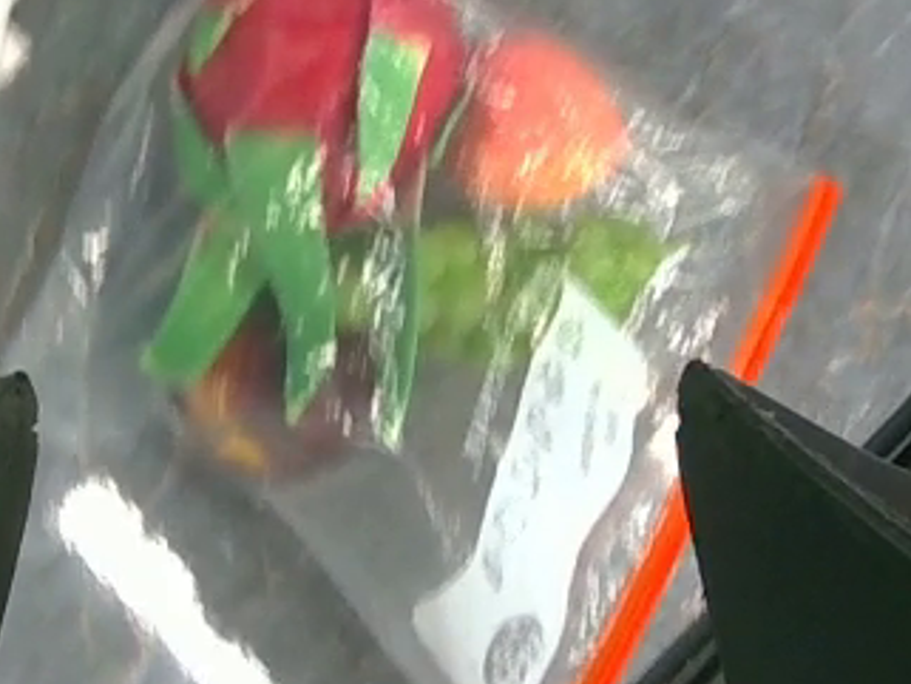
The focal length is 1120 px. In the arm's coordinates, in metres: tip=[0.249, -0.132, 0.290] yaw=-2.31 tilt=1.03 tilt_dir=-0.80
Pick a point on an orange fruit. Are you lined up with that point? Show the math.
Orange fruit: pixel (540, 137)
Going straight down, the gripper lands at: (298, 407)
Error right in the picture ≈ 0.082 m
Error up in the picture ≈ 0.091 m
Picture right, in the arm's axes = (cos(yaw), sin(yaw)) = (cos(-2.31), sin(-2.31)) = (-0.674, -0.739)
Picture up, in the arm's axes = (-sin(yaw), cos(yaw)) = (0.739, -0.674)
Move = error right * picture right + error up * picture up = 0.082 * (-0.674, -0.739) + 0.091 * (0.739, -0.674) = (0.012, -0.122) m
New position = tip + move = (0.249, -0.132) + (0.012, -0.122) = (0.261, -0.254) m
Distance to move = sqrt(0.012^2 + (-0.122)^2) = 0.123 m
Lined up (within 0.02 m)? 0.123 >= 0.02, so no
